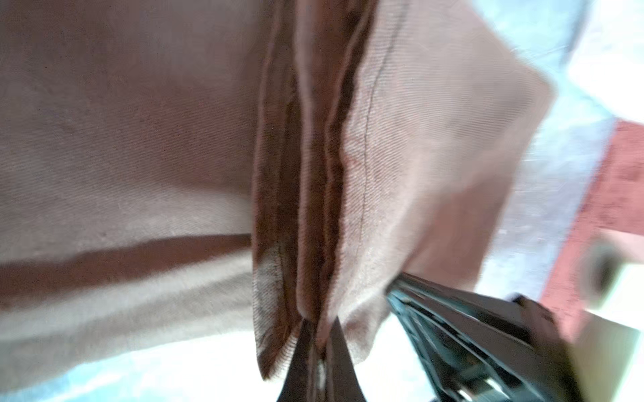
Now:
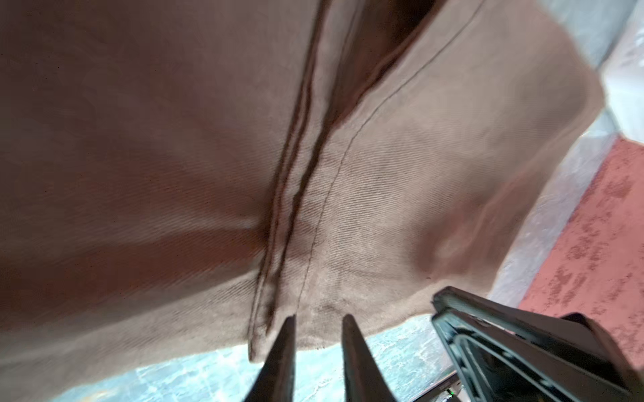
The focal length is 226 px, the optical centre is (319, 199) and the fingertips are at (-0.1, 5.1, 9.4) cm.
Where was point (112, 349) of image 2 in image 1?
[104, 334]
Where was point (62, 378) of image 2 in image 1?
[69, 354]
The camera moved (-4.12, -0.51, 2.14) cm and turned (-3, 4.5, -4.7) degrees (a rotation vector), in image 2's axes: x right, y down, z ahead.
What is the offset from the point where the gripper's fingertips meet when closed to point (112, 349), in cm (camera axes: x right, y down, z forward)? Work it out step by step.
Same point in image 1: (104, 334)
Lens distortion: small
With the camera's turn undone = (104, 334) rotated by (3, -4.5, 4.7) degrees = (64, 309)
Disparity in x = 64 - 112 = -48 px
Pixels from centre = 64 - 319 = -255 px
Depth = (focal length * move right - pixels from centre * move ahead) / disparity = (226 * (-4.12) - (-255) * 2.14) / (-48) = (-931.12 - (-545.7)) / (-48) = -385.42 / (-48) = 8.0 cm
Right of the camera: about -7.4 cm
Down from the camera: about 5.0 cm
Offset = (right, down, depth) - fingertips = (-7.4, 5.0, 8.0) - (-0.1, 5.1, 9.4) = (-7.3, -0.1, -1.4) cm
Between the fingers? no
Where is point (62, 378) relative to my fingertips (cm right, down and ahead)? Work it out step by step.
Same point in image 1: (69, 354)
Lens distortion: small
With the camera's turn undone = (69, 354) rotated by (3, -4.5, 4.7) degrees = (23, 329)
Disparity in y = 329 - 378 = -49 px
Pixels from centre = 329 - 199 = 130 px
Depth = (focal length * move down - pixels from centre * move ahead) / disparity = (226 * (-0.51) - 130 * 2.14) / (-49) = (-115.26 - 278.2) / (-49) = -393.46 / (-49) = 8.0 cm
Right of the camera: about -9.1 cm
Down from the camera: about 5.9 cm
Offset = (right, down, depth) - fingertips = (-9.1, 5.9, 8.0) - (-0.1, 5.1, 9.4) = (-9.0, 0.8, -1.4) cm
Between the fingers? no
